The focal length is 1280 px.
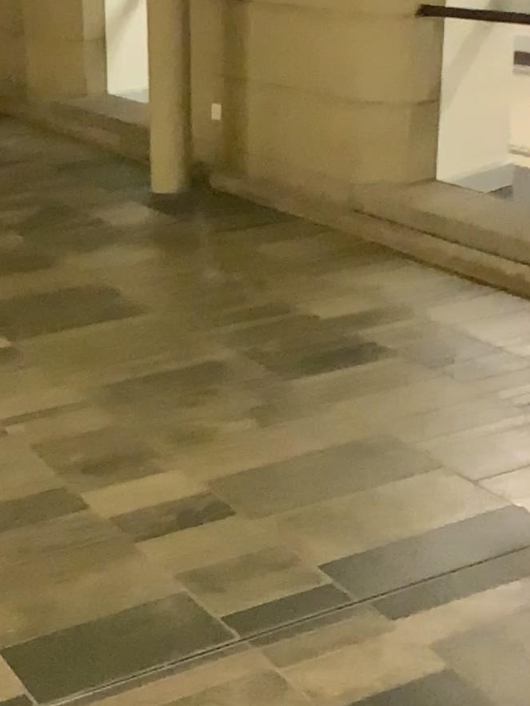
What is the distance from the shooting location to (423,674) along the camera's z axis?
2579 mm

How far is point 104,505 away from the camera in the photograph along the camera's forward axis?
10.6ft

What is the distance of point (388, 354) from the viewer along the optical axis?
4272mm

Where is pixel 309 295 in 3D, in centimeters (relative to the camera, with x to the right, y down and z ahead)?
(16, -22, 485)

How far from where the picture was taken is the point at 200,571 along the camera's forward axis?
294cm

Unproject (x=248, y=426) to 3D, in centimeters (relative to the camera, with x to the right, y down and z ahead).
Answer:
(-5, 21, 372)

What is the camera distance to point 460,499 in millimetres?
3300

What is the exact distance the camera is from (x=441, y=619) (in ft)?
9.07

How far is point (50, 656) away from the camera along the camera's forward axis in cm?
261

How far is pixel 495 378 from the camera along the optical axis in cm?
407

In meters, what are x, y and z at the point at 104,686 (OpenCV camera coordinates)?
(-0.31, 0.65, 2.52)

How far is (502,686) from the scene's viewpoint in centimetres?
255
